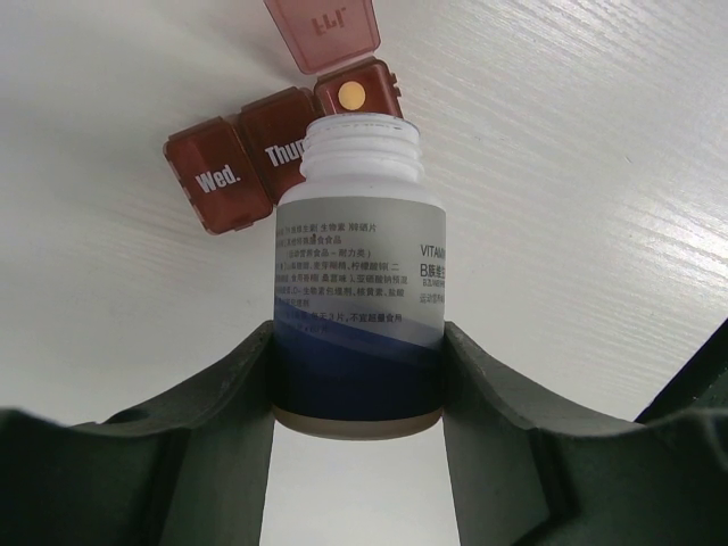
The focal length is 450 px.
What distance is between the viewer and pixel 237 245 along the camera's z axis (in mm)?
199

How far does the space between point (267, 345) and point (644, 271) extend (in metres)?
0.186

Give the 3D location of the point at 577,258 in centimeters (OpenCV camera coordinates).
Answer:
(9.8, -0.8, 20.8)

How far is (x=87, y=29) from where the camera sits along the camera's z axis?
0.519 feet

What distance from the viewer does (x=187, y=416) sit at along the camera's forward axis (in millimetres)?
76

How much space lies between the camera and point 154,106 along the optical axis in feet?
0.560

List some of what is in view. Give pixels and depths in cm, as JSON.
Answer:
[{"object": "bottle", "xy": [358, 308], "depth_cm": 11.1}, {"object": "white table", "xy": [592, 171], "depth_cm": 18.9}]

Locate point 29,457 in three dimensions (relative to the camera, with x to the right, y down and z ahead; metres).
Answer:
(-0.032, 0.017, 0.041)

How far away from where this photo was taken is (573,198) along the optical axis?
194mm

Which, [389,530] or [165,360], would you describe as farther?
[389,530]

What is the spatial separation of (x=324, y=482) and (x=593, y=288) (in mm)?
192

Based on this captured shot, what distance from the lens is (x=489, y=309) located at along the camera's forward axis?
0.219 metres

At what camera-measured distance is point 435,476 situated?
274 millimetres

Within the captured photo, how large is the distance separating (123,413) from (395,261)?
6.7 cm

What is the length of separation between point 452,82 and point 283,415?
0.443ft

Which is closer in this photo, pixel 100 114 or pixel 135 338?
pixel 100 114

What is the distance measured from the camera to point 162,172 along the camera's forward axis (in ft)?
0.598

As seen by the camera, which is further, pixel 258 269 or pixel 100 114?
pixel 258 269
